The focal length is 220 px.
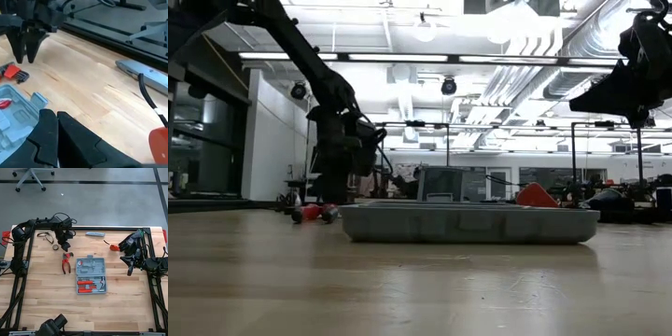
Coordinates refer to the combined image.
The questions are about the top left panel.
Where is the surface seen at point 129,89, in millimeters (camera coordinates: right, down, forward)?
(77, 10, 408)

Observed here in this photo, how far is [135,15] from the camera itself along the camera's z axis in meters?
2.894

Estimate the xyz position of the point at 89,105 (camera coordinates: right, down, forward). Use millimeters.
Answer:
(8, 36, 379)

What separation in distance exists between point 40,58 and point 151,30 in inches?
73.93

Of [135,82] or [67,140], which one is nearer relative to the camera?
[67,140]

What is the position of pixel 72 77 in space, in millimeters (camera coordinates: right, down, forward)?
(-25, -13, 451)

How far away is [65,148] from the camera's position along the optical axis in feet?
0.272

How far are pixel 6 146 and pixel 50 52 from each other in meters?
0.310

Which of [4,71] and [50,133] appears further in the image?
[4,71]

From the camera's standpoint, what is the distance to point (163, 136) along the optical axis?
0.810 feet

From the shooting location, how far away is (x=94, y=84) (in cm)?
42.8

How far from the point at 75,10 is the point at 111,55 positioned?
9.705 ft

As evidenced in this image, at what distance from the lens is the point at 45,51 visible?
0.560m

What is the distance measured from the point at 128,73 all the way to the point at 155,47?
182.2 cm

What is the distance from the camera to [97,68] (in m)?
0.473

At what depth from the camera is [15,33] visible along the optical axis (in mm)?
451

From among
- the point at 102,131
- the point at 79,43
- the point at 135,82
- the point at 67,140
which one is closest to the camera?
the point at 67,140

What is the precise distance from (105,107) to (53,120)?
286 mm

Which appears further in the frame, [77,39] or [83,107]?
[77,39]

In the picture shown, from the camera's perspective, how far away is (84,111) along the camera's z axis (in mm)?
367

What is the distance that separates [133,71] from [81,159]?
1.230 ft

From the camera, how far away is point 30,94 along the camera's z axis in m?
0.413

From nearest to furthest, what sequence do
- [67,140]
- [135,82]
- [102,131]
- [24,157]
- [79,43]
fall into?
[24,157], [67,140], [102,131], [135,82], [79,43]
